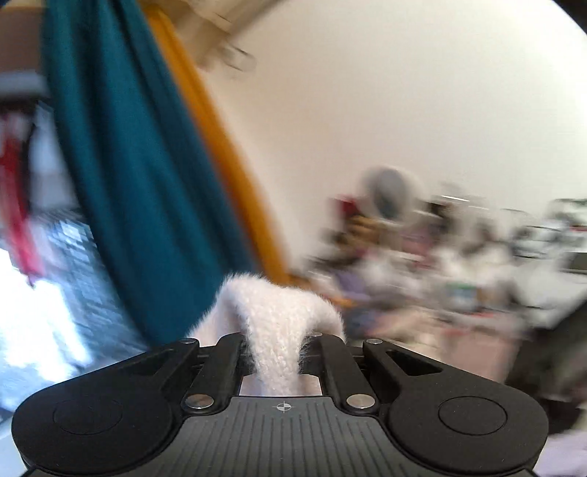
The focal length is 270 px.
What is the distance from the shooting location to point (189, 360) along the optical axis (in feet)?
0.255

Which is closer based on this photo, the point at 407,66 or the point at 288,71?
the point at 407,66

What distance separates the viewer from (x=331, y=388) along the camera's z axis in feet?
0.206

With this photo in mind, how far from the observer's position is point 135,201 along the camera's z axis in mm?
456

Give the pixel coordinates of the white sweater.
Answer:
(278,319)

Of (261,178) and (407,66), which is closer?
(407,66)

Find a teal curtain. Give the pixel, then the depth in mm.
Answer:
[135,183], 455 mm

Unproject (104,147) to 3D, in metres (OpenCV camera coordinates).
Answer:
(-0.345, -0.216, 0.432)

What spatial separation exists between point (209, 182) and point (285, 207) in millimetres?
519

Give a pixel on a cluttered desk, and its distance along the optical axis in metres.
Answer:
(458, 264), 0.651 metres

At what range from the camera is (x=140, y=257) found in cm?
46.3

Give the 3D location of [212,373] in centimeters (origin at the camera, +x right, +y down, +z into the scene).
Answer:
(-1.8, 3.2, 6.9)

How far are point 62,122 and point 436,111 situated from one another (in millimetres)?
1078

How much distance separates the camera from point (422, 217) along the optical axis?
2.451 feet

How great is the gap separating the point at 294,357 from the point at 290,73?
1114 mm

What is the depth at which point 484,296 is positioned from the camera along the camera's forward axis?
58.2 cm

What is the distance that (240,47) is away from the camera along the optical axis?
0.944m

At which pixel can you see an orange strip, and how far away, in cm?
[219,146], 82.2 cm

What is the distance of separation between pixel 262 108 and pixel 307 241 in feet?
1.882

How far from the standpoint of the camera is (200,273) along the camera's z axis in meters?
0.532

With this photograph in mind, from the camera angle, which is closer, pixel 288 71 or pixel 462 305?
pixel 462 305
